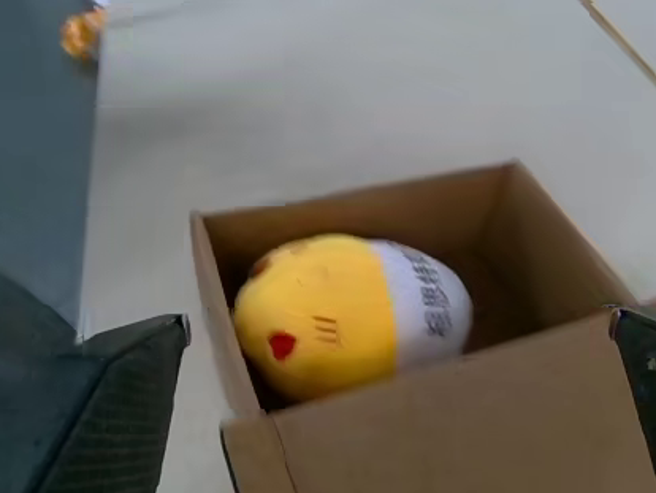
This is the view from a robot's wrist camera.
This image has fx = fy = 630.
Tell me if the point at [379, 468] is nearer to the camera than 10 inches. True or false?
true

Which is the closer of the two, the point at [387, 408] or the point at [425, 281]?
point at [387, 408]

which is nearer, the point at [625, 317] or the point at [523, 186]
point at [625, 317]

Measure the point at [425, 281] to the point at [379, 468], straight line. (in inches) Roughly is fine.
4

